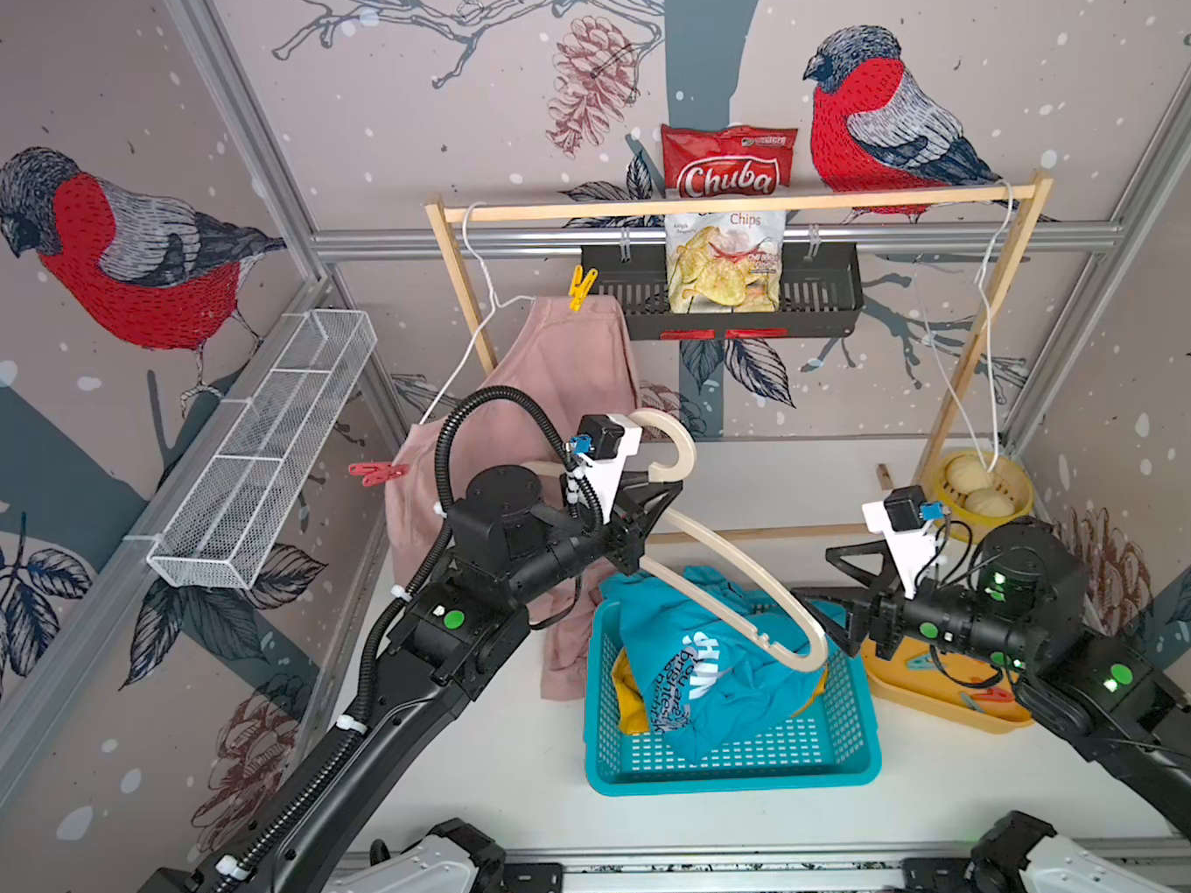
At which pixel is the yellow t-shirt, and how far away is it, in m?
(630, 687), 0.854 m
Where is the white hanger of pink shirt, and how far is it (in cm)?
(498, 301), 68.3 cm
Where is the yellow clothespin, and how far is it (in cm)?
(581, 284), 78.3 cm
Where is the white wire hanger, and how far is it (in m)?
(1010, 194), 0.623 m
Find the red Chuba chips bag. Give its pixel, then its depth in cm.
(718, 263), 87.1 cm
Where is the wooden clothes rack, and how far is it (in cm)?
(444, 214), 61.2 cm
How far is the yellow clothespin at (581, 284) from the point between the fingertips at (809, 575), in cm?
44.7
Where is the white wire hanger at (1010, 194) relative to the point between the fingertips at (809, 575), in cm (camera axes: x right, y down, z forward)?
19.3, -37.5, -1.6
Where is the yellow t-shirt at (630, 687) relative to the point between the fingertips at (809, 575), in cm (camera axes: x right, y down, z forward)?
-19.6, 17.8, 21.5
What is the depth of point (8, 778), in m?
0.502
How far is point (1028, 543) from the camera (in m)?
0.492
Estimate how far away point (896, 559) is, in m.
0.550
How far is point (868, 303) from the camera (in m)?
1.081
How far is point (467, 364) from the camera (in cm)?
67.3
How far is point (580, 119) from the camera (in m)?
0.855
